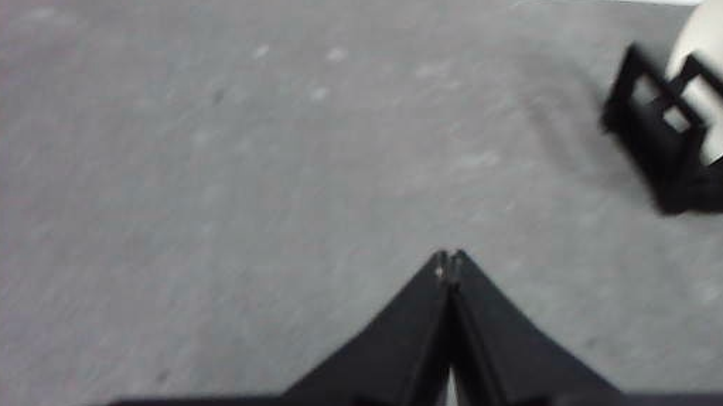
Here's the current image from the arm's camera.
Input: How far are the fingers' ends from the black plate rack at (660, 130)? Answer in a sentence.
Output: Right now, the black plate rack at (660, 130) is 15.3 inches from the gripper tips.
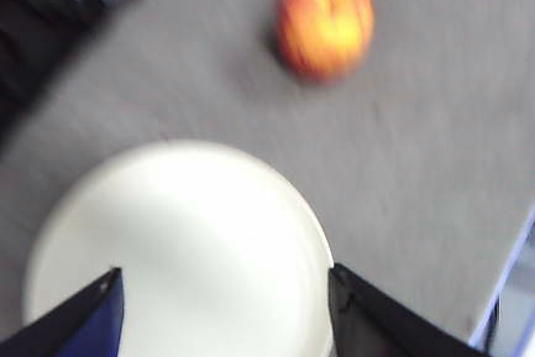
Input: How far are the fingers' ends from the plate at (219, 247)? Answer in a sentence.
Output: Right now, the plate is 10.6 inches from the gripper tips.
